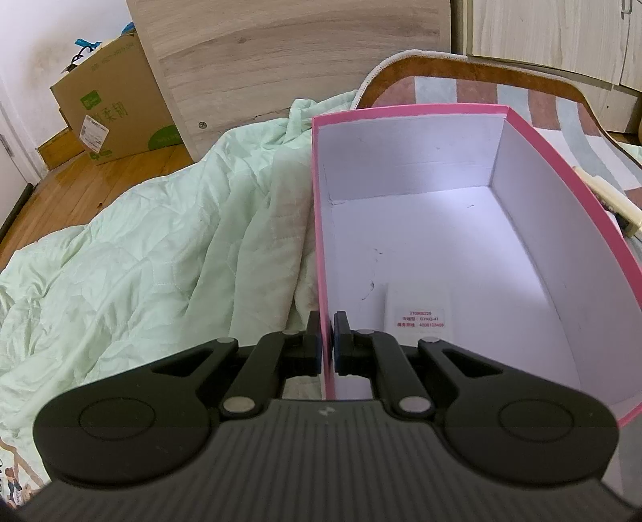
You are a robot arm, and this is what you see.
How far into the scene is the printed label near 419,319, counting from the camera?
Answer: 0.213 meters from the camera.
How far into the scene is the cardboard carton near 108,100, counting from the camera?
Answer: 0.433 meters from the camera.
How far into the scene is the wooden panel near 280,52, counting from the camera?
Answer: 0.344 meters from the camera.
How far into the scene is the spot at pixel 151,290, counting from the camera?
Answer: 0.272 meters from the camera.
How far into the scene is the spot at pixel 268,11, counting from the camera?
Answer: 0.293 meters from the camera.
How far into the scene is the spot at pixel 506,76, counting from the camera?
Answer: 0.334 meters from the camera.
The spot at pixel 337,91 — depth?
Answer: Roughly 0.393 meters from the viewpoint.
Is the spot at pixel 115,315 less than 0.6 meters away from where the picture was taken? True or false?
Answer: True
